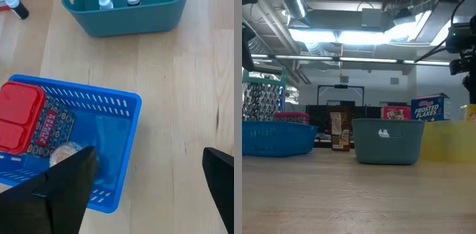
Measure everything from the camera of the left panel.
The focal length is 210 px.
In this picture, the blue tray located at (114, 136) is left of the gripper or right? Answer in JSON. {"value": "left"}
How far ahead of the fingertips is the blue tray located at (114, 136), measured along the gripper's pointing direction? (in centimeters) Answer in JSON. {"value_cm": 14}
